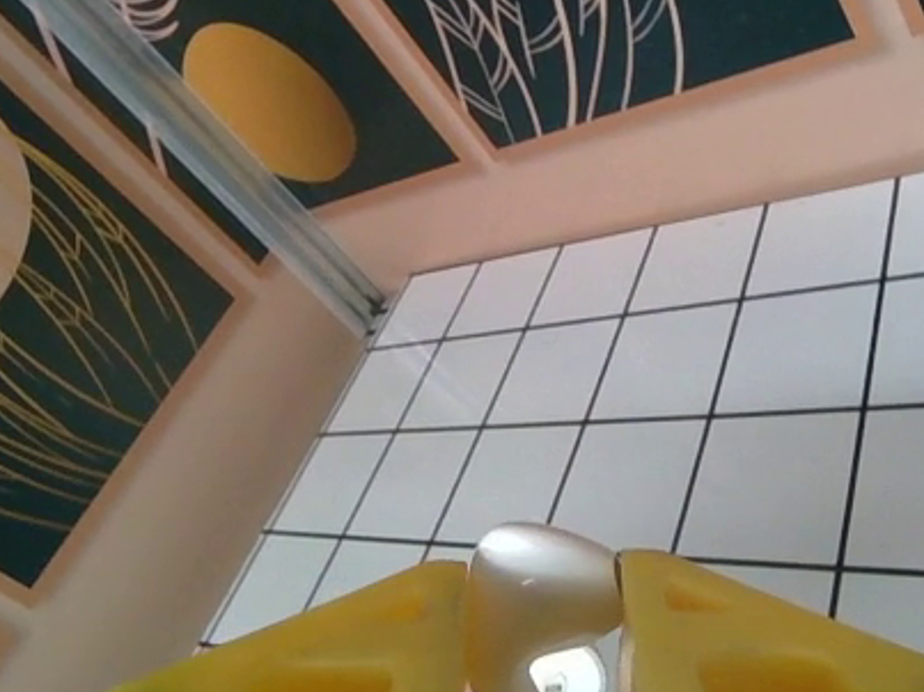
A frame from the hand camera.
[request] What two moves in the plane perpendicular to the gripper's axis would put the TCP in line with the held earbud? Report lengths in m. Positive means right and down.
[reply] -0.001, -0.003
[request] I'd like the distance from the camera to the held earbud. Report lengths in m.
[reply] 0.091
